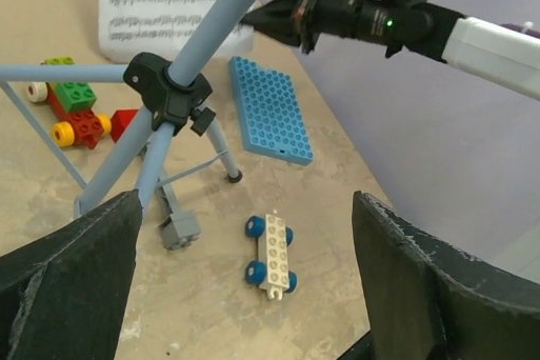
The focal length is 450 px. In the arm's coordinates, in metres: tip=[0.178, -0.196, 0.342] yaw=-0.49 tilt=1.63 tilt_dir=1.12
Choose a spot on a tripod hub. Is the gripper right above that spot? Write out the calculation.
Tripod hub: pixel (164, 85)
Spot straight below the gripper: below the image
Error right in the image ≈ -0.009 m
Error up in the image ≈ 0.149 m
Image right, in the arm's axes = (cos(yaw), sin(yaw)) = (cos(-0.49), sin(-0.49)) = (0.882, -0.471)
Image up, in the arm's axes = (-sin(yaw), cos(yaw)) = (0.471, 0.882)
Move = error right × image right + error up × image up = -0.009 × (0.882, -0.471) + 0.149 × (0.471, 0.882) = (0.062, 0.136) m
Goal = tip + move = (0.178, -0.196) + (0.062, 0.136) = (0.240, -0.060) m
Distance to move = √(0.062² + 0.136²) = 0.149 m
Lined up (within 0.02 m)? 0.149 ≥ 0.02, so no
